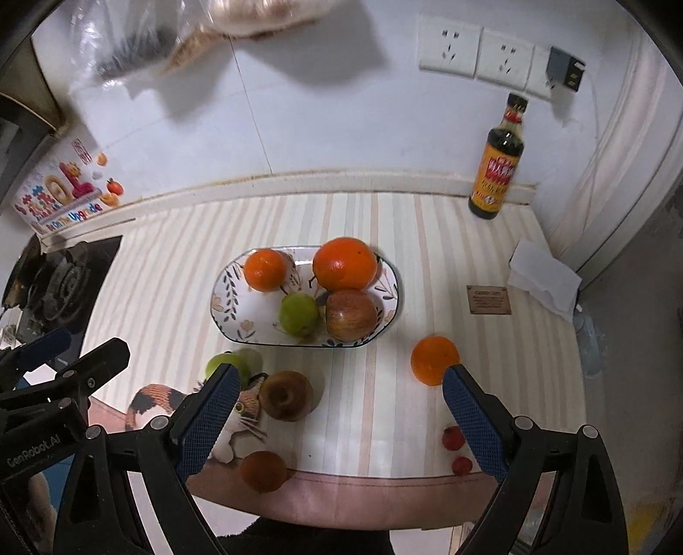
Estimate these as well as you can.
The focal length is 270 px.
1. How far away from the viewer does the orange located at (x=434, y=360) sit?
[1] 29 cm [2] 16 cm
[1]
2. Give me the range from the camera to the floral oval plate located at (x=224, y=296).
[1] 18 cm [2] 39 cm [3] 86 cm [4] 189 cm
[2]
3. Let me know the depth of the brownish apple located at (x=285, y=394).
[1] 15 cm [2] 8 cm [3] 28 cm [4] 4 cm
[3]
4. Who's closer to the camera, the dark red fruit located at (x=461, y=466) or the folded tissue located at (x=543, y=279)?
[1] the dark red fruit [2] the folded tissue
[1]
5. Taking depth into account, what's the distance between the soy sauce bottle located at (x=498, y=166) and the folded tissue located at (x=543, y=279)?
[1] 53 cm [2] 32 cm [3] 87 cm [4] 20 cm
[4]
